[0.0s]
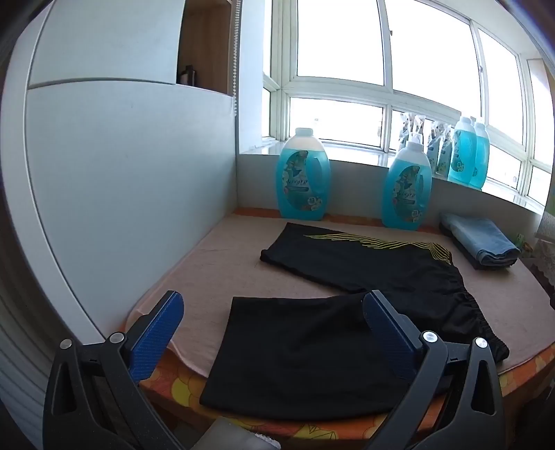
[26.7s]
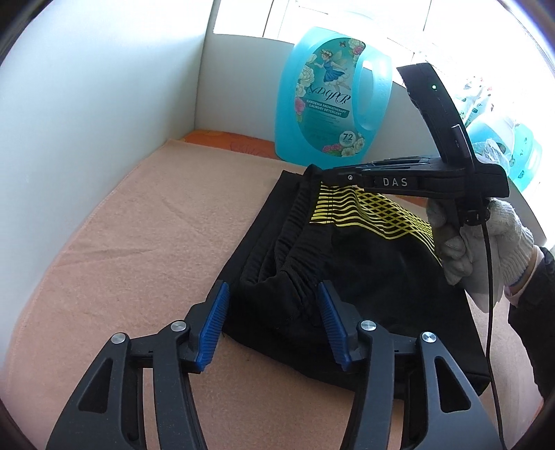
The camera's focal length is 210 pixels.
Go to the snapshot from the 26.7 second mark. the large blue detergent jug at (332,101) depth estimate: 24.6 centimeters.
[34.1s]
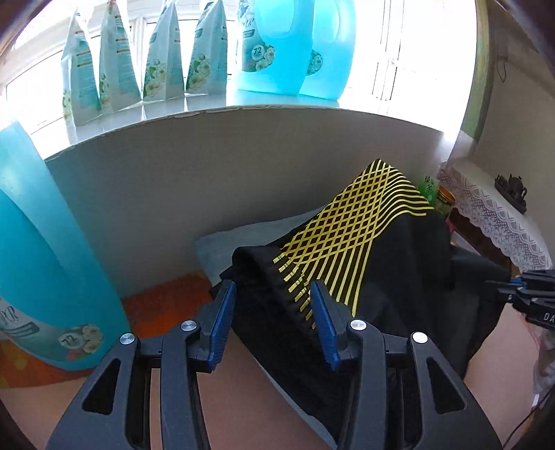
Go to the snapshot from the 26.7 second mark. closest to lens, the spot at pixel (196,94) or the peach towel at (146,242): The peach towel at (146,242).
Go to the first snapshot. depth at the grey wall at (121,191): 26.1 centimeters.
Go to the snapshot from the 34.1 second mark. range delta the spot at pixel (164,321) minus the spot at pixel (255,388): 4.0 centimeters.
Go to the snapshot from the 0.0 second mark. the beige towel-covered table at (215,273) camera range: 40.1 centimeters.
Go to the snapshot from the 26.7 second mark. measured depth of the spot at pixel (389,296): 15.2 centimeters.
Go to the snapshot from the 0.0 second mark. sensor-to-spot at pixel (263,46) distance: 69.2 centimeters.
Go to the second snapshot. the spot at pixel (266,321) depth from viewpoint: 11.8 centimeters.
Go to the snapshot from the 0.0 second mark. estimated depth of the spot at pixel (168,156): 36.1 centimeters.
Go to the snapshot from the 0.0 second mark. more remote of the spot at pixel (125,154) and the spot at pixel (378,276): The spot at pixel (378,276).
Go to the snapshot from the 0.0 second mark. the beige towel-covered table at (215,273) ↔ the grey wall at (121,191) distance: 23.3 centimeters.
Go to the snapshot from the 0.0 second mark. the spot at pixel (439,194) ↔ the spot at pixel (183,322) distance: 82.1 centimeters.
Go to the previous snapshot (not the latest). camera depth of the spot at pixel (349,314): 8.3 centimeters.
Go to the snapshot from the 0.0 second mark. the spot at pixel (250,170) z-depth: 70.5 centimeters.
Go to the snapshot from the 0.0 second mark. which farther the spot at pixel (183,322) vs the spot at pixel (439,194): The spot at pixel (439,194).
